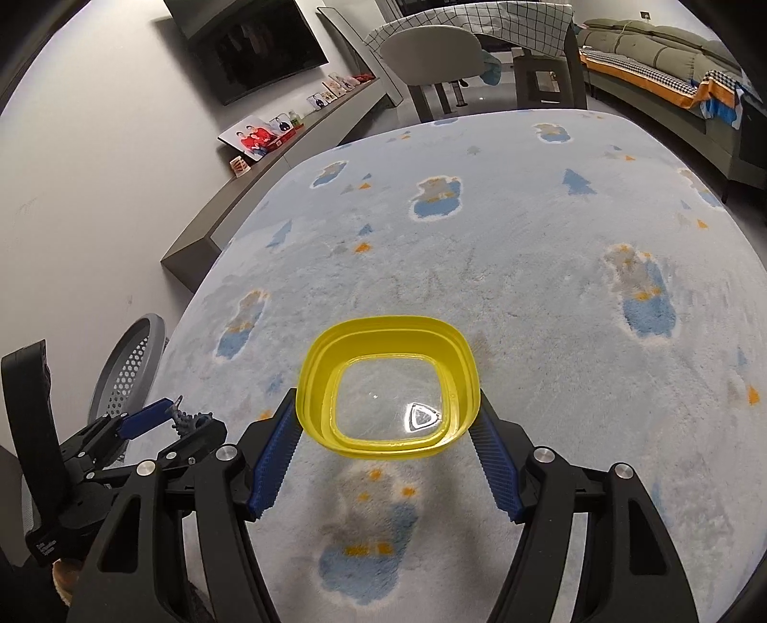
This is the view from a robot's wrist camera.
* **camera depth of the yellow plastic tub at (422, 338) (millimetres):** 136
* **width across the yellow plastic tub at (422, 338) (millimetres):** 72
